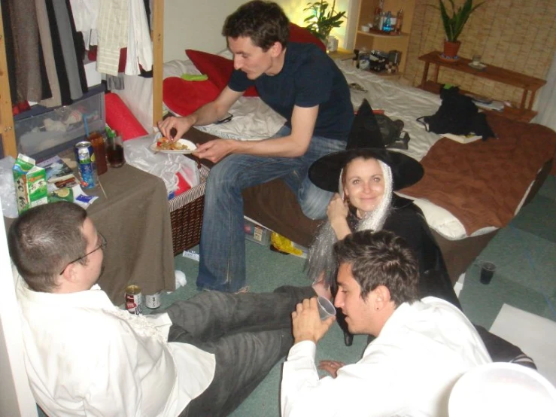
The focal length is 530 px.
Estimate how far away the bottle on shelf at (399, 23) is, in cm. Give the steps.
Endpoints: (400, 9), (397, 34)
Real span ≈ 23.3 cm
Span in pixels = √((400 − 397)² + (34 − 9)²) = 25 px
Distance from the camera = focal length × real span / span in pixels = 530 × 23.3 / 25 = 494.0 cm
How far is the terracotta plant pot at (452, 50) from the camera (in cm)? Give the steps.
Endpoints: (452, 41), (452, 58)
Real span ≈ 14.7 cm
Span in pixels = 58 − 41 = 17 px
Distance from the camera = focal length × real span / span in pixels = 530 × 14.7 / 17 = 458.3 cm
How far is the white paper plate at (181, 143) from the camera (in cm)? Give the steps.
Endpoints: (150, 146), (196, 146)
Real span ≈ 22.7 cm
Span in pixels = 196 − 150 = 46 px
Distance from the camera = focal length × real span / span in pixels = 530 × 22.7 / 46 = 261.5 cm
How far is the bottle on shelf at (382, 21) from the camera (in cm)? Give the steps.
Endpoints: (384, 12), (379, 29)
Real span ≈ 16.6 cm
Span in pixels = √((384 − 379)² + (29 − 12)²) = 18 px
Distance from the camera = focal length × real span / span in pixels = 530 × 16.6 / 18 = 488.8 cm
